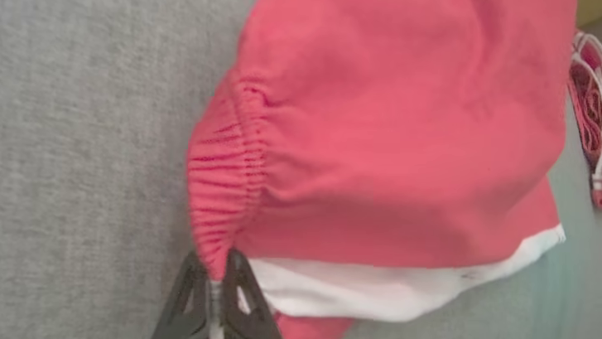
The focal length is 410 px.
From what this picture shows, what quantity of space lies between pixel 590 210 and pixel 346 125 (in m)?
0.422

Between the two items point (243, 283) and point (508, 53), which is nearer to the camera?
point (243, 283)

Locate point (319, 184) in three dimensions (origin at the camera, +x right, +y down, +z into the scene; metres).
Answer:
(0.005, 0.004, 0.112)

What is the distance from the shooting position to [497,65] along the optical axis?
187 mm

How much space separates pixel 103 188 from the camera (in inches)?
3.97

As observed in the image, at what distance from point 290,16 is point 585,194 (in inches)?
16.74

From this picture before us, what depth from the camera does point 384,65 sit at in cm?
15.0

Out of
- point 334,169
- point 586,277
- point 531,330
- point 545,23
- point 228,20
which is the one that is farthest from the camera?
point 586,277

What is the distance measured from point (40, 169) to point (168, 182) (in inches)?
1.39

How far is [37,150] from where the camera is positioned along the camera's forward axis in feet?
0.298

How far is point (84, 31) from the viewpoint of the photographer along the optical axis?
0.348ft

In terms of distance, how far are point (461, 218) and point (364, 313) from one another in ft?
0.151

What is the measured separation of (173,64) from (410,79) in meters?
0.083

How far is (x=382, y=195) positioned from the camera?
12.5cm

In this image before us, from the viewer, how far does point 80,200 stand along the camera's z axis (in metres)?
0.096

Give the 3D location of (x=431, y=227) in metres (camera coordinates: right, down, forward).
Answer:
(0.042, 0.019, 0.142)

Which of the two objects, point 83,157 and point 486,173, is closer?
point 83,157

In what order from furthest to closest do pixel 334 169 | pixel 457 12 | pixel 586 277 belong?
pixel 586 277
pixel 457 12
pixel 334 169

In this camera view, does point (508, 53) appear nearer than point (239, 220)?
No

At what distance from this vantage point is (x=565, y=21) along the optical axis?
0.737ft

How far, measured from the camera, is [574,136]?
0.457m

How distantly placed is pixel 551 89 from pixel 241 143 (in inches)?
6.56

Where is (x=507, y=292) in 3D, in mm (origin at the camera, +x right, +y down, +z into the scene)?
(128, 78, 274)
